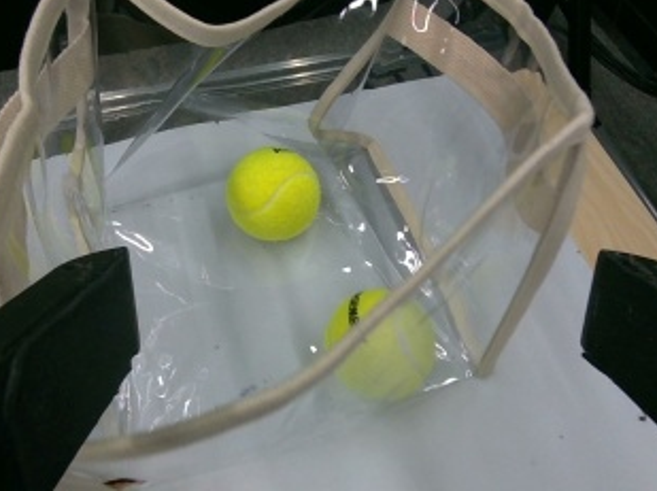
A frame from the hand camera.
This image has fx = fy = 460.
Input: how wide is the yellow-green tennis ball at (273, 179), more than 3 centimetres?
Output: Yes.
